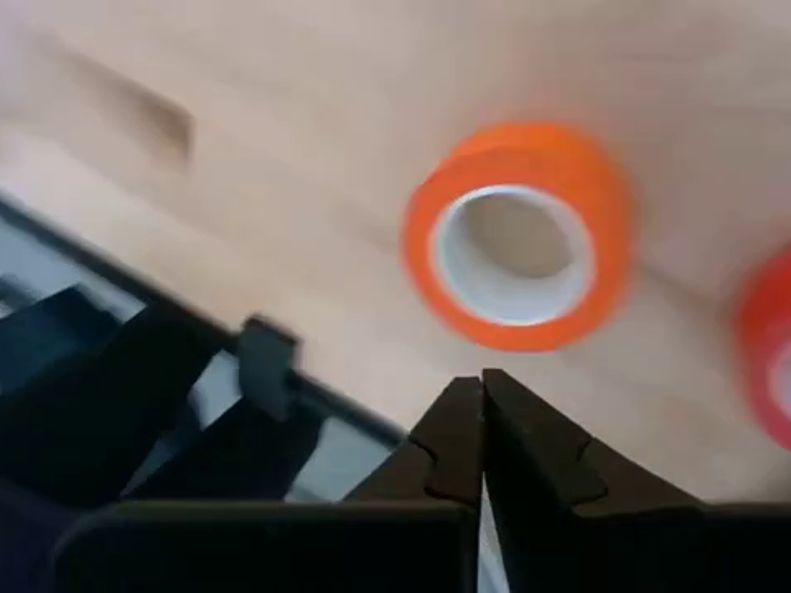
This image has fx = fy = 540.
Would the orange tape roll at <531, 163> go between two walls 27 mm apart? Answer: No
depth of the orange tape roll at <531, 163> Answer: Approx. 128 mm
